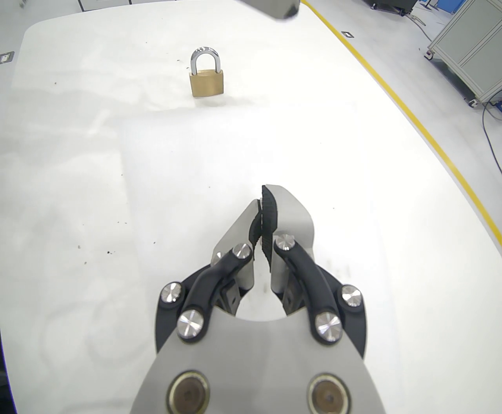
Width of the padlock greater than 8 centimetres? Return a boolean. -> false
Estimate the real-world distance between the padlock seen at (206, 83) and the polished silver U-shaped shackle seen at (206, 50). [cm] A rough figure will do. Digits only. -> 4
I want to know how far the polished silver U-shaped shackle is from the camera. [cm] A rough figure will do. Digits only. -> 23
